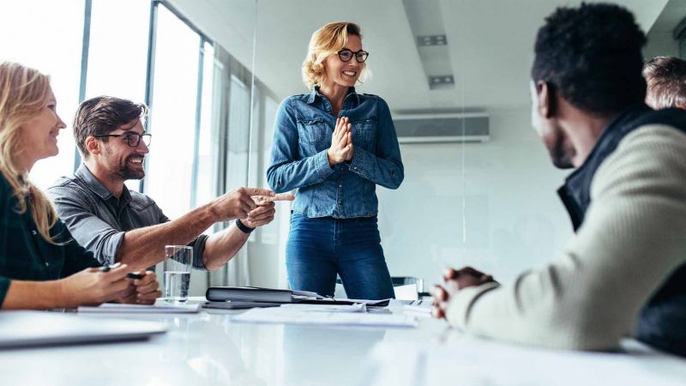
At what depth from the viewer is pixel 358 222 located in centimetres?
245

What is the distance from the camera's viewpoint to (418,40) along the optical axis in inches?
195

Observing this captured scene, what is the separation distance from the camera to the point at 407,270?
4855 mm

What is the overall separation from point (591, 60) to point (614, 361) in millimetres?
453

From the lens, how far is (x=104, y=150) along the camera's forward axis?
2395 millimetres

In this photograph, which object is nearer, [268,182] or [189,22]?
[268,182]

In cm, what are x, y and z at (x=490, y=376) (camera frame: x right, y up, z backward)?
(13, -16, -54)

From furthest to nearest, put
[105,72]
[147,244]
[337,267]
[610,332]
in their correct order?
[105,72], [337,267], [147,244], [610,332]

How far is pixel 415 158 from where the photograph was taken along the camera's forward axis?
16.2ft

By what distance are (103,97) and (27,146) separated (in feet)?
3.21

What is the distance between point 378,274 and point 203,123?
10.5 feet

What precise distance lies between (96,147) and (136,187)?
239 cm

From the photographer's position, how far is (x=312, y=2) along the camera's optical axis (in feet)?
16.2

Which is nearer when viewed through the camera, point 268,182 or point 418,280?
point 268,182

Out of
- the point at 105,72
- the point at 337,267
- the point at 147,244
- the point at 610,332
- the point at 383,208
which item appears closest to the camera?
the point at 610,332

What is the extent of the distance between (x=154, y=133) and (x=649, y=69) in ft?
12.1

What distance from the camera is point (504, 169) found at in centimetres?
477

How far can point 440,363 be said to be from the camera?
59 centimetres

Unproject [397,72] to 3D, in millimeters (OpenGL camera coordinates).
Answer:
(448, 990, -5020)

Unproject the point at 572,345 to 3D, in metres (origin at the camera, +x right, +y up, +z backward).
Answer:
(0.25, -0.16, -0.65)

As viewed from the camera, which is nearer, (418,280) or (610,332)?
(610,332)

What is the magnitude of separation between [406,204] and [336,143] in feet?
8.60

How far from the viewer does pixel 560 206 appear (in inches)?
185
